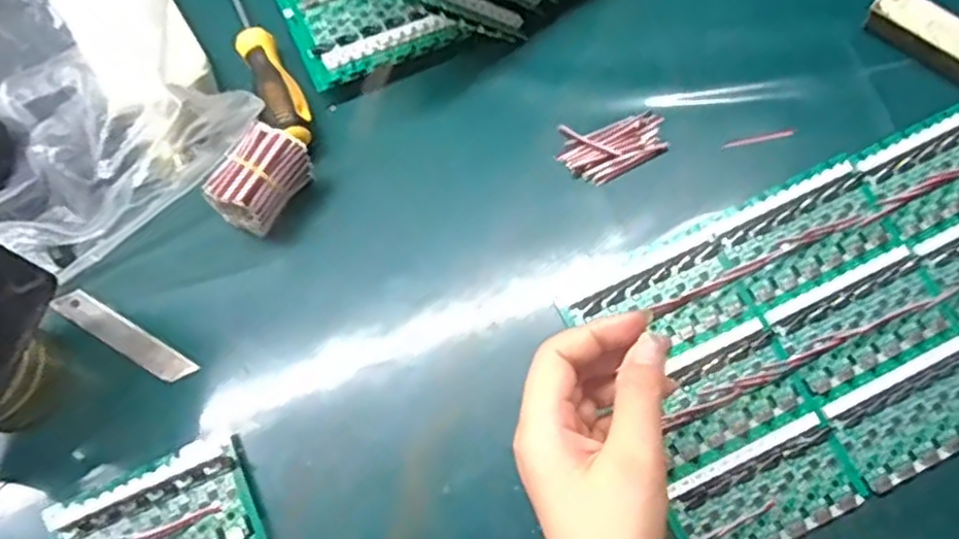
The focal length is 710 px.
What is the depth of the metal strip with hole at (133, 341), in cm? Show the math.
Edge pixels: (61, 296), (186, 376)
Actual span: about 9.0 cm
Apparent span = sqrt((186 - 61)^2 + (376 - 296)^2) = 148 px
Distance = focal length * actual span / apparent span = 710 * 9.0 / 148 = 43.2 cm
